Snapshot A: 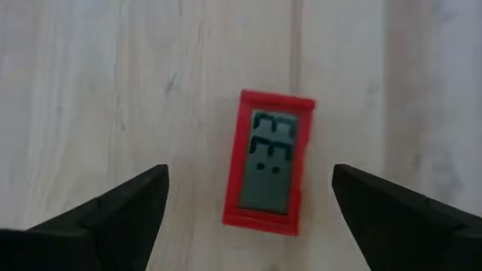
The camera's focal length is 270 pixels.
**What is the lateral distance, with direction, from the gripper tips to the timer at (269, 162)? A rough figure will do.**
10 millimeters to the right or so.

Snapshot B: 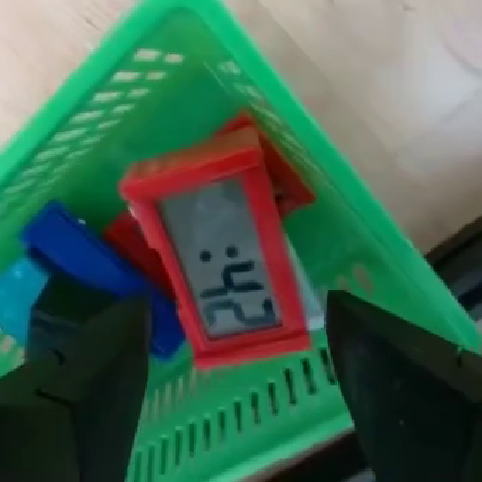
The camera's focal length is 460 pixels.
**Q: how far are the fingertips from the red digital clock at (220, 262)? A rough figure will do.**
23 millimeters.

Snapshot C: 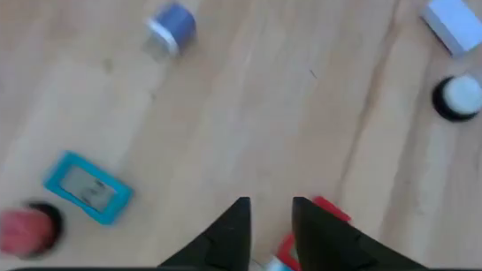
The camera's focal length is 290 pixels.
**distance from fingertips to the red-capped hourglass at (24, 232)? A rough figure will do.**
198 millimeters, roughly.

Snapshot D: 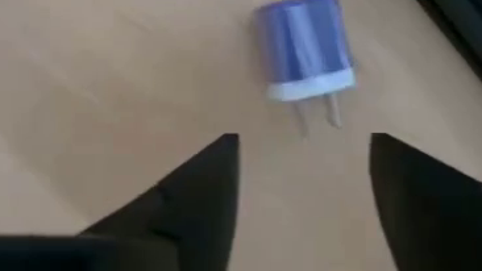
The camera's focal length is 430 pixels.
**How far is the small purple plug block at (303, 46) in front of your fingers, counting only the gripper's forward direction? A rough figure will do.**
Estimated 48 millimeters.

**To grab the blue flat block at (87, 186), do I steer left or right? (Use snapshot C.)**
Left, no doubt.

